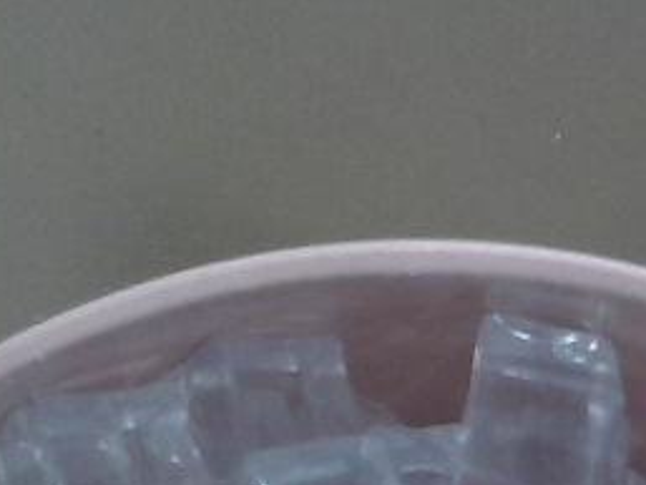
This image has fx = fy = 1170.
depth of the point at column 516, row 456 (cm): 16.7
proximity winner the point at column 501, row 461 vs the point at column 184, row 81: point at column 501, row 461
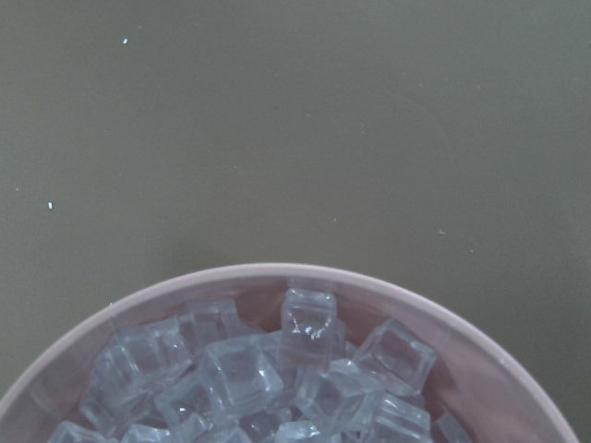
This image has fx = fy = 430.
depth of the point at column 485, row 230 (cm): 22.0
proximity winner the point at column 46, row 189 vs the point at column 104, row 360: point at column 104, row 360
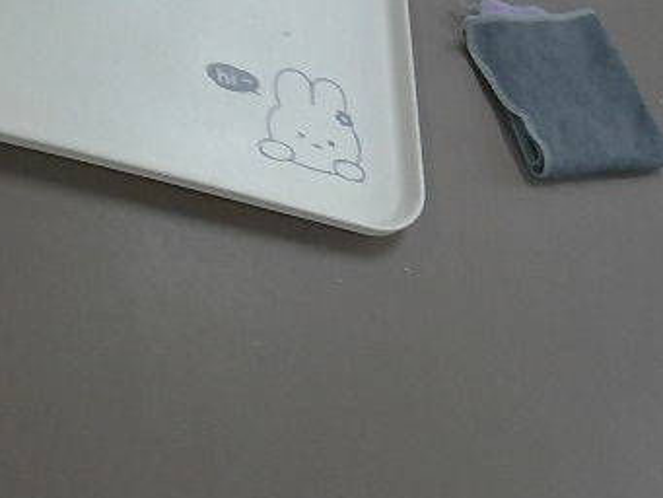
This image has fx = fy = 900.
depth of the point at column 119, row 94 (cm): 43.4
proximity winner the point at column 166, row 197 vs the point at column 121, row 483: point at column 121, row 483
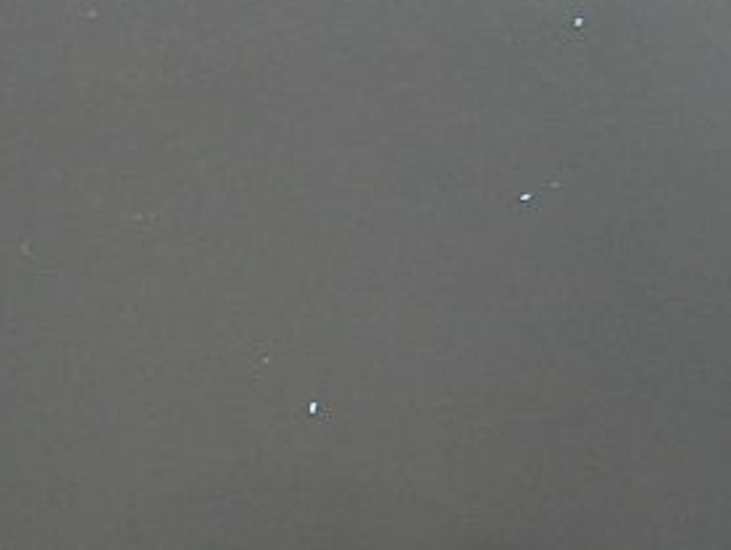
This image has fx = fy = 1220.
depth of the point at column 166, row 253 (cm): 37.1
